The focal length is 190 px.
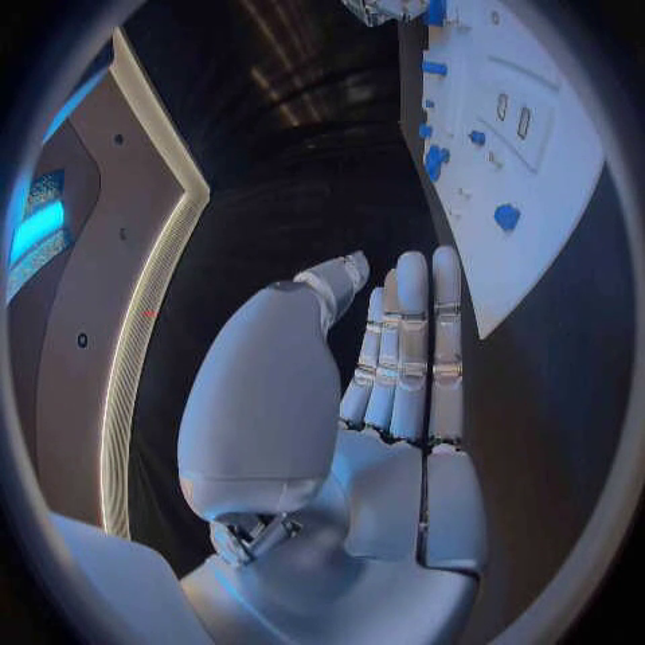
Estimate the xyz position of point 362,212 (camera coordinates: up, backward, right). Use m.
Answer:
(0.468, -0.905, 0.193)

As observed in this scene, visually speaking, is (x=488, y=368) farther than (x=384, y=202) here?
No

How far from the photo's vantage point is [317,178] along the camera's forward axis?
1084mm

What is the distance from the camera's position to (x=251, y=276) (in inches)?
37.37

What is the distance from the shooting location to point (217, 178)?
1.46 metres

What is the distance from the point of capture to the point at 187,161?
122.7cm

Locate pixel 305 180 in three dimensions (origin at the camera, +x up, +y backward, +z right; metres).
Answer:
(0.770, -1.106, -0.135)

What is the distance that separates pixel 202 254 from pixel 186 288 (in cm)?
23.2

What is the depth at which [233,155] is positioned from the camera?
132.1cm

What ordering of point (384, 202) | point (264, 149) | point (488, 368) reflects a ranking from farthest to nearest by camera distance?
point (264, 149), point (384, 202), point (488, 368)

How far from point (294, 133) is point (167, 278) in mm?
1414

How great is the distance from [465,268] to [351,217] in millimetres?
780

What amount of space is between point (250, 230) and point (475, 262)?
3.914 ft

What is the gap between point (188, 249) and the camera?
1241 millimetres

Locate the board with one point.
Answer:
[551, 229]

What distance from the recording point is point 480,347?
21.0 centimetres

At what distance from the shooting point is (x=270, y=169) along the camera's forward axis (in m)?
1.27

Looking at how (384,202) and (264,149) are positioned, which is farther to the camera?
(264,149)
